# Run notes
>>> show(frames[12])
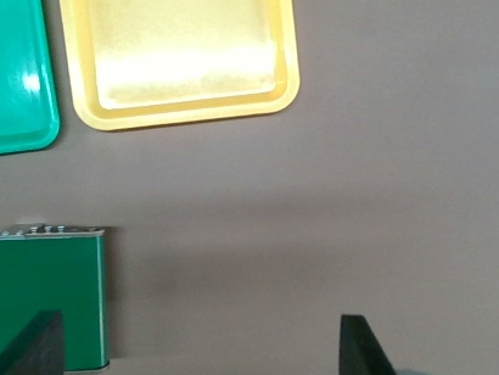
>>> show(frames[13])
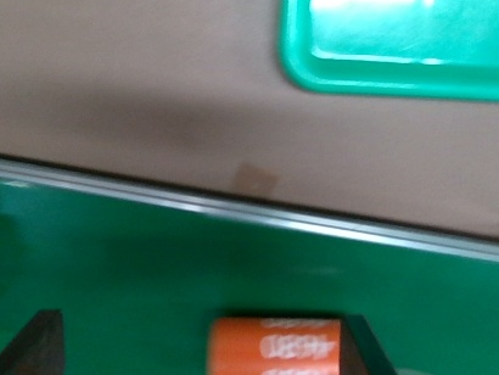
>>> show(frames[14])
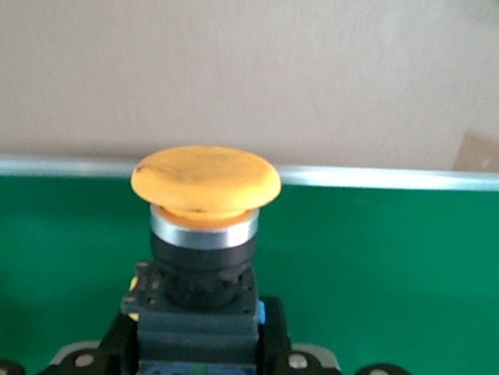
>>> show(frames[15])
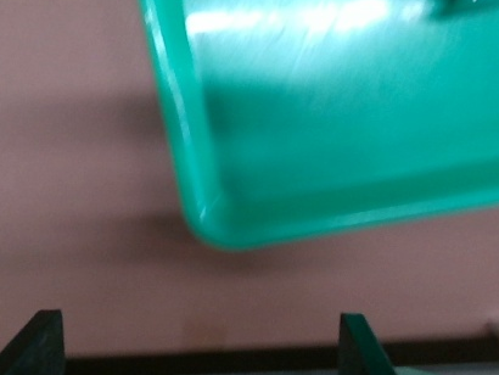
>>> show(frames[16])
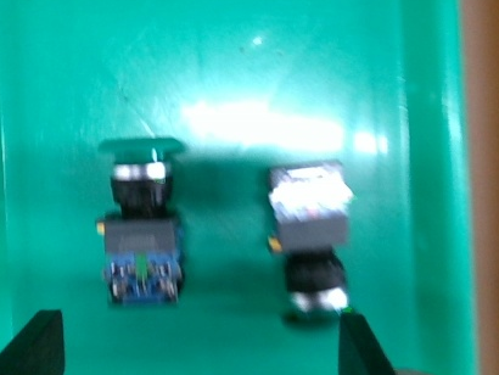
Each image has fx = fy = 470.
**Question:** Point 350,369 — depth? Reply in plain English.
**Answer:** Point 350,369 appears at a camera distance of 0.137 metres.

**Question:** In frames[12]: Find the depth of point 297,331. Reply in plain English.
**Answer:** Measured from the camera, point 297,331 is 0.619 metres away.

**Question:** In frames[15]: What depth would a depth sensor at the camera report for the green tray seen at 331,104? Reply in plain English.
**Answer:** Looking through the camera, the green tray seen at 331,104 is about 0.281 metres away.

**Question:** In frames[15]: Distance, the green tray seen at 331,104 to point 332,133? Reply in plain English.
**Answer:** The direct distance between the green tray seen at 331,104 and point 332,133 works out to 0.018 metres.

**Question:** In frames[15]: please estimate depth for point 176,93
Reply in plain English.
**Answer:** Measured from the camera, point 176,93 is 0.258 metres away.

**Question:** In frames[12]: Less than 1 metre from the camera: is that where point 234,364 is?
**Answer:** yes

